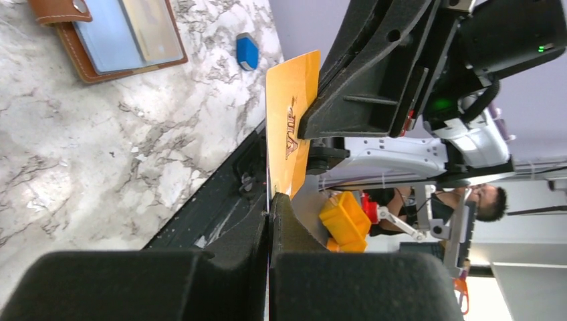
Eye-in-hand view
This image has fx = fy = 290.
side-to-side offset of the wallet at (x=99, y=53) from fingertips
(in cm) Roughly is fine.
14 cm left
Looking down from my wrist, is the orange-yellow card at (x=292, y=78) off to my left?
no
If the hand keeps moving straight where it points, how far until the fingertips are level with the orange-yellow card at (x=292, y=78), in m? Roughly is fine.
about 0.04 m
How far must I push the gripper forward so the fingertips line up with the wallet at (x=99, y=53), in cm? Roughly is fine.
about 14 cm
